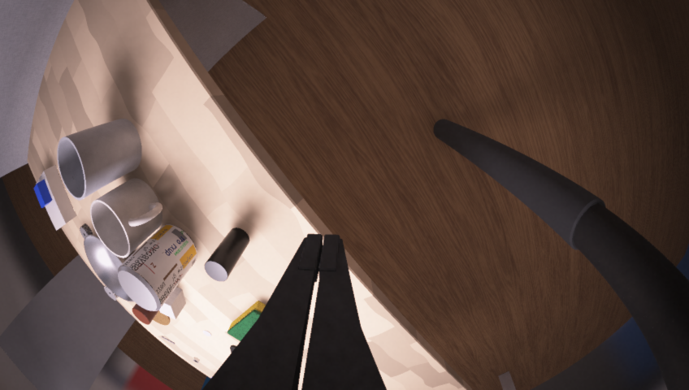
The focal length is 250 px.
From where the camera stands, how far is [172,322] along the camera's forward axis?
1.377 feet

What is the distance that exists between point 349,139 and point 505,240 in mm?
1005

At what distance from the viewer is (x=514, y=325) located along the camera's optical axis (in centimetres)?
150.9

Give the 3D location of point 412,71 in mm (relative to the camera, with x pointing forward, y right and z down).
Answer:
(894, 267, -485)

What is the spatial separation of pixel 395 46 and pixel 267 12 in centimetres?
53.7

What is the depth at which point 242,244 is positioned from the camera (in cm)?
28.6

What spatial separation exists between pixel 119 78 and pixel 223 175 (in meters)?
0.218

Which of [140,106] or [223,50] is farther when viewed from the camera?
[223,50]

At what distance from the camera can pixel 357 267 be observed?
0.341 metres

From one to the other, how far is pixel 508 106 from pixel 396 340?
1.045 meters

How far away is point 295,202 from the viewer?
28.6 centimetres

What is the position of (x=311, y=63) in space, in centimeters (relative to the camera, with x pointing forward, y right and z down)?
(90.1, -12.9, -51.6)

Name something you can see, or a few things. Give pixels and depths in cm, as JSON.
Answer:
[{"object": "can", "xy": [158, 266], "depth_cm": 23.9}, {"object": "gear", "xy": [85, 230], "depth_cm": 32.3}, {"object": "cylinder", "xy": [227, 254], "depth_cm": 25.4}, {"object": "bowl", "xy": [105, 264], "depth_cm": 34.8}, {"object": "box", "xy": [62, 198], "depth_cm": 29.1}, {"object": "mug", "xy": [126, 210], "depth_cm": 23.4}]

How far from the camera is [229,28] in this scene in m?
0.715

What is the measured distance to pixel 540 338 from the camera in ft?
5.342

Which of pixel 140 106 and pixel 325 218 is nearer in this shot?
pixel 140 106

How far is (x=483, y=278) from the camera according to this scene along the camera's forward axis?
129.8 centimetres

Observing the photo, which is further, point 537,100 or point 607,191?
point 607,191
